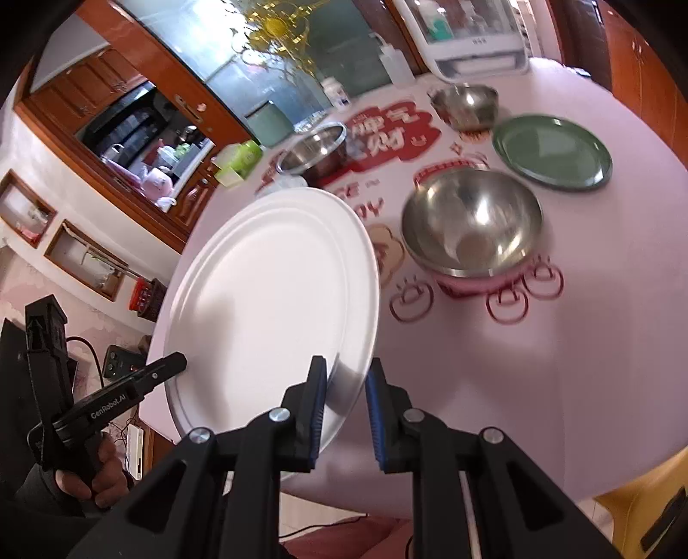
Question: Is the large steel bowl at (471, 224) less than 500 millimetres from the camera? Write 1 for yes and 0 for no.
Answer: 1

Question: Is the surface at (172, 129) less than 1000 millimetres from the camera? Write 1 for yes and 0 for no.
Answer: 0

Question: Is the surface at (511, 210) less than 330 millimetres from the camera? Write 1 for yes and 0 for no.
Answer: 1

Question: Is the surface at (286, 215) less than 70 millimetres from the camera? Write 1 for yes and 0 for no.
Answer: 0

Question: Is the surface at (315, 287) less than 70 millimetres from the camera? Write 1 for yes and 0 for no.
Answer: 0

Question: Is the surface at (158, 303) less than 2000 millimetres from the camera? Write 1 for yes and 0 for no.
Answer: 1

